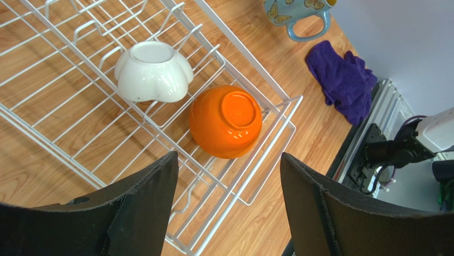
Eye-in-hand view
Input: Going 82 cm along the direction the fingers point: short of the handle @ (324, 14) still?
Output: nope
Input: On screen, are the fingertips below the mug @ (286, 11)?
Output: Yep.
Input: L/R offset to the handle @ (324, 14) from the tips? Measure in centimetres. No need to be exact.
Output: About 17 cm to the right.
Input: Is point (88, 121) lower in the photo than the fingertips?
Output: Nope.
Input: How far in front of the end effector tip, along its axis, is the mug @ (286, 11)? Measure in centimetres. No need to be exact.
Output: Roughly 38 cm.
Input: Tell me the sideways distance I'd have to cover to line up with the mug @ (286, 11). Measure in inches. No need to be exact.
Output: My estimate is 4 in to the right.
